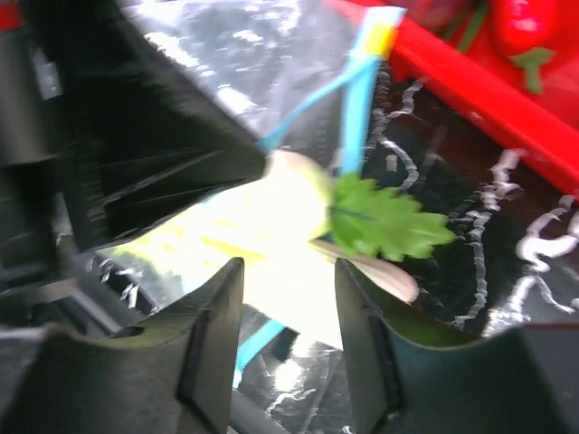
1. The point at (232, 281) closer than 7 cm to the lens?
No
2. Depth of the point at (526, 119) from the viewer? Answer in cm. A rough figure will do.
14
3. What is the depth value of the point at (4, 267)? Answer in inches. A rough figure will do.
4
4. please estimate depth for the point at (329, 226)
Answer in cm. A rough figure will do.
20
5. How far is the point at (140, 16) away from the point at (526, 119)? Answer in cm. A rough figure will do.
41
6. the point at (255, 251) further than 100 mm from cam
Yes
